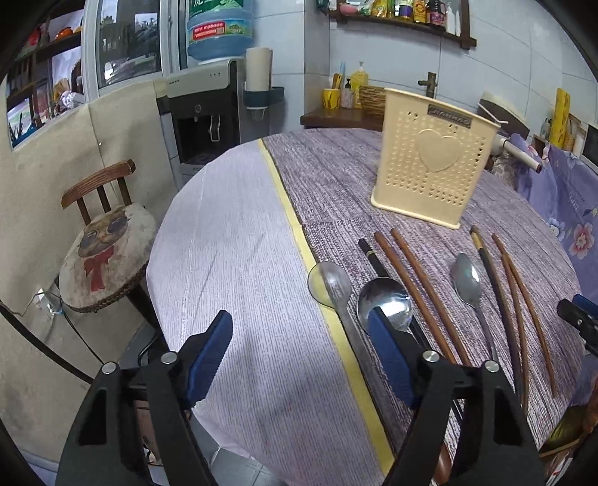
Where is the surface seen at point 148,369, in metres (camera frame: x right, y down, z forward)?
(-0.054, 0.043, 0.061)

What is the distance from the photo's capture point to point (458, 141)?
0.612 feet

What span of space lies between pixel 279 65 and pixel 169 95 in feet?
1.497

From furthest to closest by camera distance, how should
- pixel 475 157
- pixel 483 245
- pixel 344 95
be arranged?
pixel 344 95 → pixel 483 245 → pixel 475 157

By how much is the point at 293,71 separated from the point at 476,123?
83.3 centimetres

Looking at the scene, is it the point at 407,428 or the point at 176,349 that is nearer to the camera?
the point at 407,428

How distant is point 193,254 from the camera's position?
0.222m

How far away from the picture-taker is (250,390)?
0.423 feet

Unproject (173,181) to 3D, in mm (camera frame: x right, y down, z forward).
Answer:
(-558, -306, 871)

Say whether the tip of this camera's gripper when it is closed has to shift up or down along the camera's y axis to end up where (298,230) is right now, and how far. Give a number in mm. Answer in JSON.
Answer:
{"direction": "up", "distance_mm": 58}

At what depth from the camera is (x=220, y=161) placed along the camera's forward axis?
1.323ft

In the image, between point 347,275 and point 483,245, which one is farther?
point 483,245

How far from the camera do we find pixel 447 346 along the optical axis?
0.473 ft

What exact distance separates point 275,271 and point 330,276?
0.050 m

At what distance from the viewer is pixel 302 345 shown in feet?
0.509

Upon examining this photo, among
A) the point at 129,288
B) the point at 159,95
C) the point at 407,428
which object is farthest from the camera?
the point at 159,95

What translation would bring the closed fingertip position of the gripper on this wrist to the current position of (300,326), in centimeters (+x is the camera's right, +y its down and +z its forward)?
(0.1, 2.2, 3.6)

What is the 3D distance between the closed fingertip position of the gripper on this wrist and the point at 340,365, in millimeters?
54

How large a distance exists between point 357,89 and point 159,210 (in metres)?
1.088

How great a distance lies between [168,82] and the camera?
588mm

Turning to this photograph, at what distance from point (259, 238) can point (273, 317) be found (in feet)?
0.313

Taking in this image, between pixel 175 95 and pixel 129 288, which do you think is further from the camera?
pixel 175 95

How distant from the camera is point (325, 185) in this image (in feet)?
1.077

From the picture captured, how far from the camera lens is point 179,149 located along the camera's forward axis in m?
0.805

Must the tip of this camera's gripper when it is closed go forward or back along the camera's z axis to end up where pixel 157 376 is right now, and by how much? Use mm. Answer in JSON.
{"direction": "back", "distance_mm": 72}

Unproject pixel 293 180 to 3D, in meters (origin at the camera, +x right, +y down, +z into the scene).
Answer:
(-0.009, -0.109, 0.342)

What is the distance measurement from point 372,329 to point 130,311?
1027 millimetres
